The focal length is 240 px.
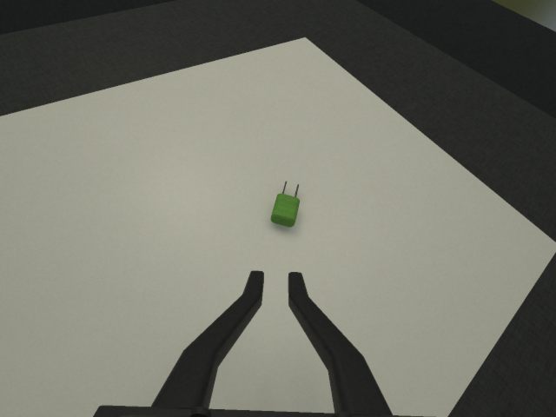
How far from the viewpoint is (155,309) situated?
7.04 inches

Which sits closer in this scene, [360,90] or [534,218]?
[534,218]

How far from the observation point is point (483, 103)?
0.376 meters

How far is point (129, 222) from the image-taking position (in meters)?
0.208

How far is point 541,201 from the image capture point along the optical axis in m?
0.288

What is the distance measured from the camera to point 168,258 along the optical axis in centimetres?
19.8

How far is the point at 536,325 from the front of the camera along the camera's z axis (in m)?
0.212

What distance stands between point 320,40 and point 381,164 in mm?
270

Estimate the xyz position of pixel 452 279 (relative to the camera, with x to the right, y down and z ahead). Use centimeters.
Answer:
(16.5, 6.7, 22.3)

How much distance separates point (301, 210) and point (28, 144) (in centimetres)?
27.8

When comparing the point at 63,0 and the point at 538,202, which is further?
the point at 63,0

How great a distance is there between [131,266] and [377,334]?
0.207m

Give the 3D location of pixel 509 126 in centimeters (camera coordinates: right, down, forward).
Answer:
(34.9, -12.4, 35.6)

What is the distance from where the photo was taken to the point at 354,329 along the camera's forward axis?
0.191 meters

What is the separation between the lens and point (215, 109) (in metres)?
0.290

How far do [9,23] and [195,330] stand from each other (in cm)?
250.1

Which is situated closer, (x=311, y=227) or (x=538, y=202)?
(x=311, y=227)
